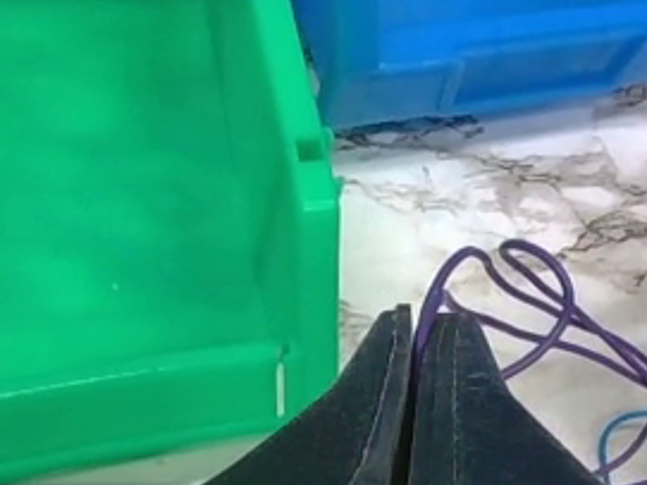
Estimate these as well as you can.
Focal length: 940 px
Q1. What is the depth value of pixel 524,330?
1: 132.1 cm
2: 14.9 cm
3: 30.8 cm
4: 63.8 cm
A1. 3

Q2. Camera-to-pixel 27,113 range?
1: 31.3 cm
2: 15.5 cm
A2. 1

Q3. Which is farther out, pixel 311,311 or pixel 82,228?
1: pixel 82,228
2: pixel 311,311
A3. 1

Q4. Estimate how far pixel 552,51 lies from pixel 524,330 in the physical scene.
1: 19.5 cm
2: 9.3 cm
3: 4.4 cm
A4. 2

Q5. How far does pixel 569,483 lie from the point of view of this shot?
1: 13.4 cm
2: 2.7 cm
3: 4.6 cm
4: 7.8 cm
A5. 4

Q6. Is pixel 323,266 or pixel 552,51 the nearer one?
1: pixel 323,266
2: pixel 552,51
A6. 1

